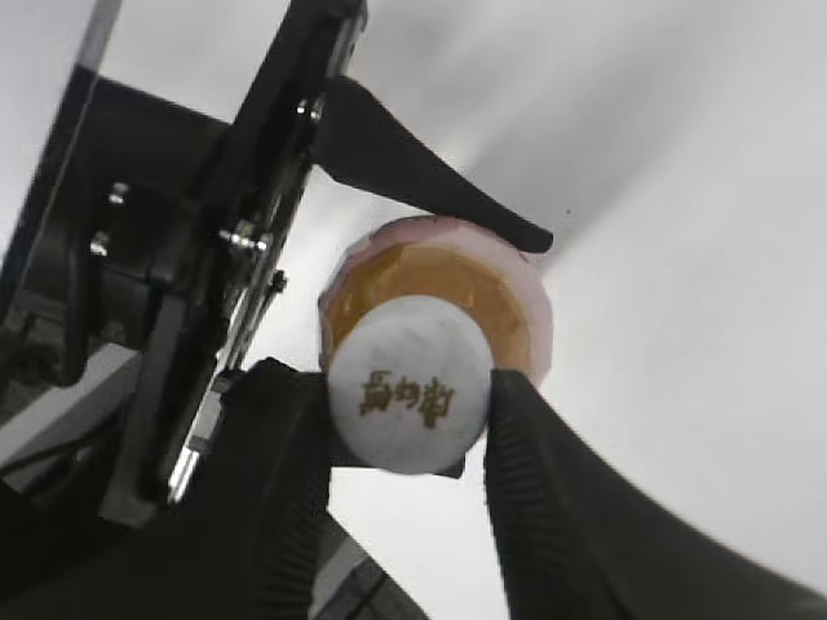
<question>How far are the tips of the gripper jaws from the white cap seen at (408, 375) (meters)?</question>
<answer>0.016 m</answer>
